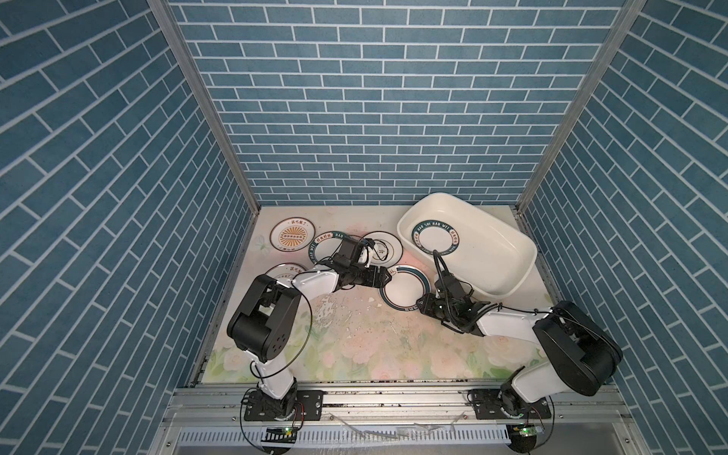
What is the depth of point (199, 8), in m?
0.725
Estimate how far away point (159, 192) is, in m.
0.721
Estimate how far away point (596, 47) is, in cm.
80.1
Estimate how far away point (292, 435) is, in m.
0.735
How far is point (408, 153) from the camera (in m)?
1.060
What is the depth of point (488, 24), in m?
0.753
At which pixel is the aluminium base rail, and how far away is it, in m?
(207, 416), 0.747 m
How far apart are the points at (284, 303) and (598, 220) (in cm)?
91.5
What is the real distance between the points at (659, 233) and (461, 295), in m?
0.482
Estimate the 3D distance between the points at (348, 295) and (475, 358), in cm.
44.3
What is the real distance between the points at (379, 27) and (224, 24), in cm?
42.2
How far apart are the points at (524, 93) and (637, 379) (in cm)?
86.9
